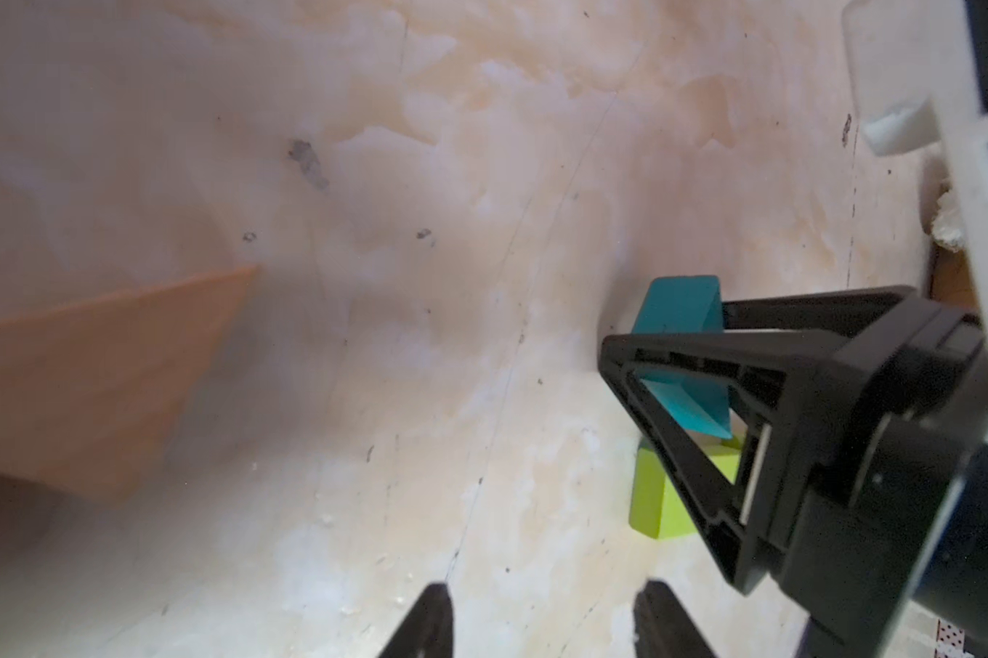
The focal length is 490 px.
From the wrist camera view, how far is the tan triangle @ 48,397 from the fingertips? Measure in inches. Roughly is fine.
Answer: 3 in
